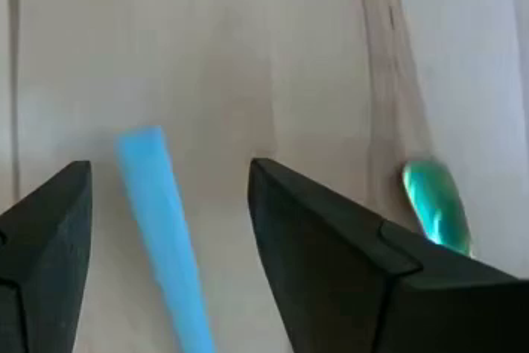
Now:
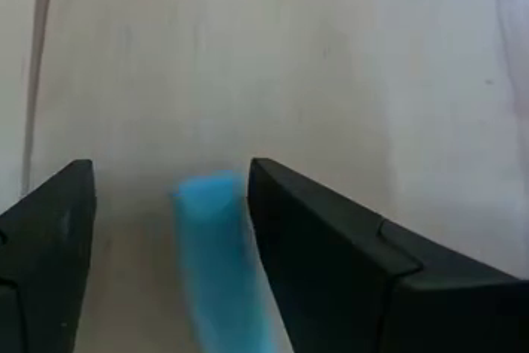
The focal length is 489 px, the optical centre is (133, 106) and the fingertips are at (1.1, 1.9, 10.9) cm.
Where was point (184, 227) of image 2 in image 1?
[128, 173]
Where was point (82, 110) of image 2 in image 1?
[51, 92]
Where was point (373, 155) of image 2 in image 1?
[260, 106]
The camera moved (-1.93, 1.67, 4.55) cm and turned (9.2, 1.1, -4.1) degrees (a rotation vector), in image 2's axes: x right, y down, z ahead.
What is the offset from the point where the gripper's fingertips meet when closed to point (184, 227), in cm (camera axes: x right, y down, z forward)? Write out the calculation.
Match in image 1: (128, 173)
Lens distortion: small
Corrected for the turn = (128, 173) rotated by (-9.2, -1.1, 4.1) degrees = (110, 255)
Disparity in x = 110 − 184 = -74 px
Pixels from centre = 110 − 133 = -23 px
Depth = (focal length × move right − pixels from centre × move ahead) ÷ disparity = (489 × (-1.93) − (-23) × 4.55) ÷ (-74) = (-943.77 − (-104.65)) ÷ (-74) = -839.12 ÷ (-74) = 11.3 cm
Right of the camera = (x − centre x) × depth ÷ focal length = (184 − 133) × 11.3 ÷ 489 = 1.2 cm
Down from the camera = (y − centre y) × depth ÷ focal length = (227 − 106) × 11.3 ÷ 489 = 2.8 cm
From the fingertips = (right, down, depth) − fingertips = (1.2, 2.8, 11.3) − (1.1, 1.9, 10.9) = (0.1, 0.9, 0.4) cm
Would closing now pinch that exact spot? maybe
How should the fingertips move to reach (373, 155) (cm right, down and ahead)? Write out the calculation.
Match in image 1: (260, 106)
Lens distortion: small
Corrected for the turn = (260, 106) rotated by (-9.2, -1.1, 4.1) degrees = (249, 194)
Disparity in x = 249 − 373 = -124 px
Pixels from centre = 249 − 133 = 116 px
Depth = (focal length × move right − pixels from centre × move ahead) ÷ disparity = (489 × (-1.93) − 116 × 4.55) ÷ (-124) = (-943.77 − 527.8) ÷ (-124) = -1471.57 ÷ (-124) = 11.9 cm
Right of the camera = (x − centre x) × depth ÷ focal length = (373 − 133) × 11.9 ÷ 489 = 5.8 cm
Down from the camera = (y − centre y) × depth ÷ focal length = (155 − 106) × 11.9 ÷ 489 = 1.2 cm
From the fingertips = (right, down, depth) − fingertips = (5.8, 1.2, 11.9) − (1.1, 1.9, 10.9) = (4.7, -0.7, 1.0) cm
Would closing now pinch that exact spot? maybe
